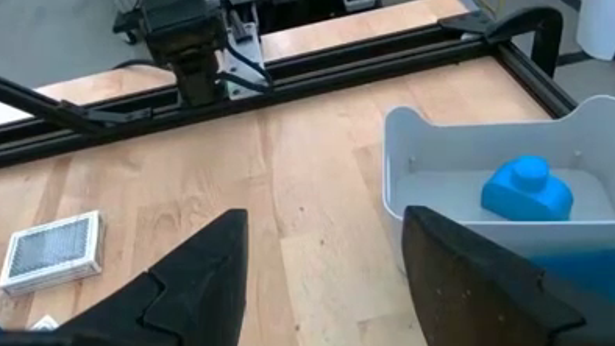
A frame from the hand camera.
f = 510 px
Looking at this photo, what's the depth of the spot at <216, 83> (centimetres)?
It's 61.6 cm away.

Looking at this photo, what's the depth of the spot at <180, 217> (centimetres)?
It's 50.5 cm away.

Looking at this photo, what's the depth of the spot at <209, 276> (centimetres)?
It's 7.2 cm away.

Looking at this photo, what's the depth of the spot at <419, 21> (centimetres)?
It's 70.6 cm away.

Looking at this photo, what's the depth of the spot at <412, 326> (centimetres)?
It's 39.0 cm away.

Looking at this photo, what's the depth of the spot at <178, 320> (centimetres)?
It's 6.0 cm away.

